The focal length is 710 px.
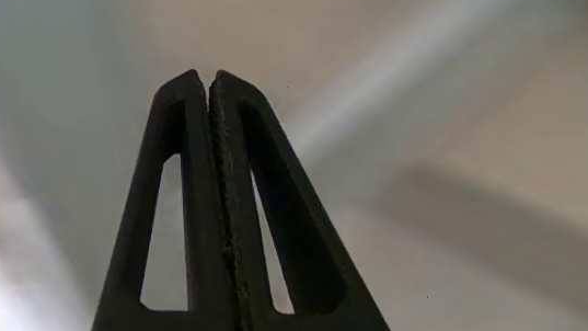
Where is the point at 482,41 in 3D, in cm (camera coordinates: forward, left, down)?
(52.2, -12.7, -8.7)

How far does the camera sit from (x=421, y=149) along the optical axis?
471 millimetres

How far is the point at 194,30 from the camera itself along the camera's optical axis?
57.3 centimetres

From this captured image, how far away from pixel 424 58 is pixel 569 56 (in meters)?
0.09

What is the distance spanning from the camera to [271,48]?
1.795 feet

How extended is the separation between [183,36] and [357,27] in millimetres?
139

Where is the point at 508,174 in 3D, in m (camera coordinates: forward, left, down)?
(0.453, -0.123, 0.005)

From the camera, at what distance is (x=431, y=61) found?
1.693ft

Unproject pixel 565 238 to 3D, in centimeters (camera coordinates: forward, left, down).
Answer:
(43.3, -14.8, 4.0)

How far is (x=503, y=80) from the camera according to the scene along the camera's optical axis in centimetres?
50.5

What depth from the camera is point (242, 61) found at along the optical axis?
0.54 meters

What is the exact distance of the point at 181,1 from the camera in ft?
1.96

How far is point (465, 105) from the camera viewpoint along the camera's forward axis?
1.619ft

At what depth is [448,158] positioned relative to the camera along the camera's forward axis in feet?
1.52
